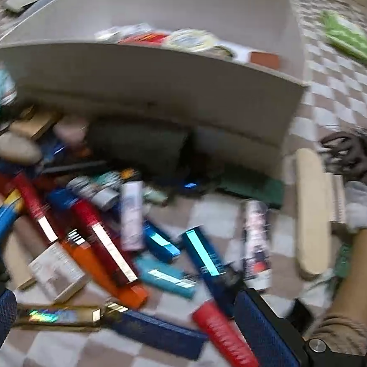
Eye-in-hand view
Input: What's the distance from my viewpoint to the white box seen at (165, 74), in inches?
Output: 7.5
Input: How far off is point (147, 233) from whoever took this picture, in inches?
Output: 8.1
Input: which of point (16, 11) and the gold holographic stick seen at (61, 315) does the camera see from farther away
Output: point (16, 11)
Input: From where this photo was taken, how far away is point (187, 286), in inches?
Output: 7.3
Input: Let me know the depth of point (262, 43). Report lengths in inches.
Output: 14.6
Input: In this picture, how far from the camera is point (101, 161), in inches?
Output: 9.5
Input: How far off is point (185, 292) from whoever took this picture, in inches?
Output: 7.2
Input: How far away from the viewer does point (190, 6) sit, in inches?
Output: 13.8
